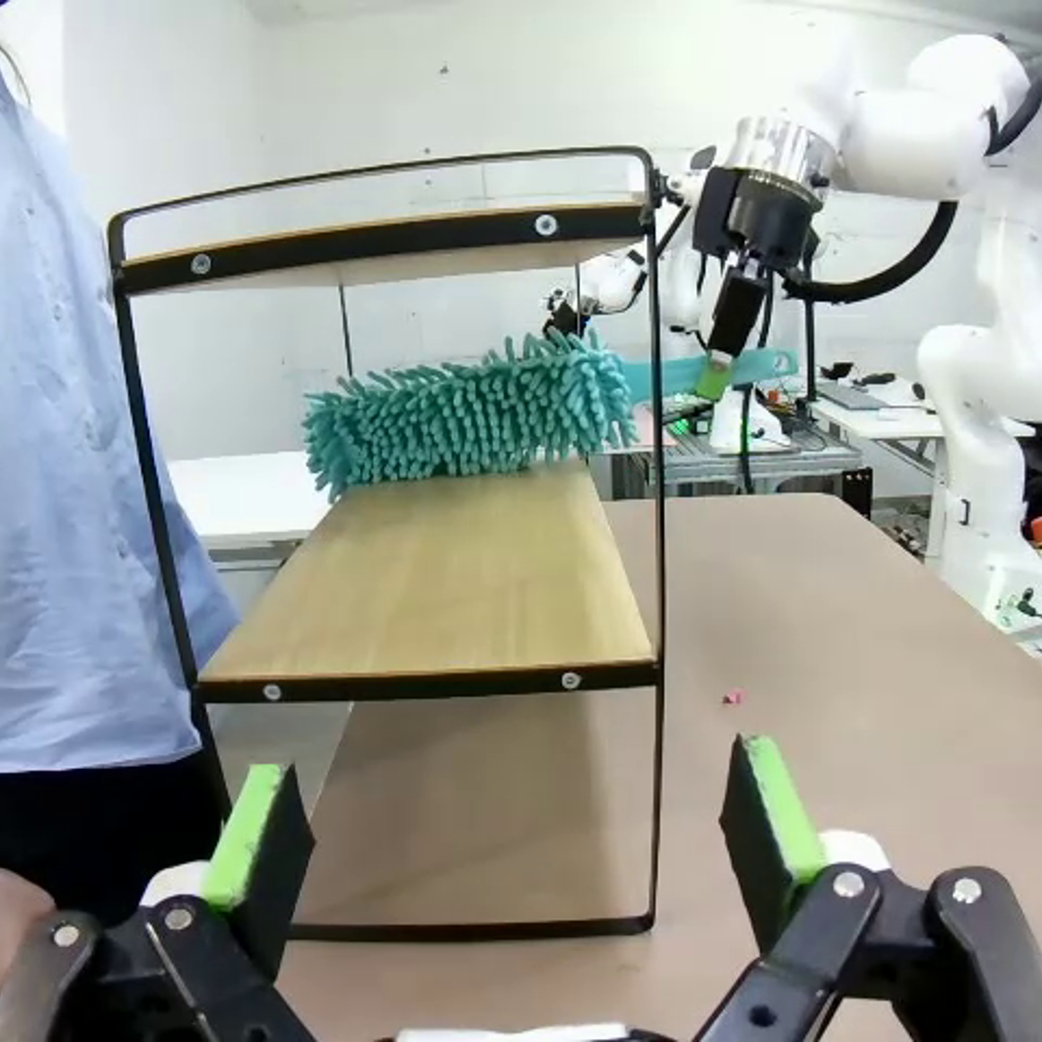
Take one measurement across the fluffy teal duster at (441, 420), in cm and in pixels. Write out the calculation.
Physical span ≈ 27.9 cm
Opposite edges: (306, 449), (626, 381)
Apparent span = √((626 - 306)² + (449 - 381)²) = 327 px
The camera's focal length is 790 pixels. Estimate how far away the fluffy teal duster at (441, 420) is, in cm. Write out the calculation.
Distance = focal length × physical span / apparent span = 790 × 27.9 / 327 = 67.4 cm
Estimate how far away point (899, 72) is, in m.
3.01
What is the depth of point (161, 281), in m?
0.28
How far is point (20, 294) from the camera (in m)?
0.44
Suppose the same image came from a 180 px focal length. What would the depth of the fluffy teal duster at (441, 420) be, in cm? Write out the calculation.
Distance = focal length × physical span / apparent span = 180 × 27.9 / 327 = 15.4 cm
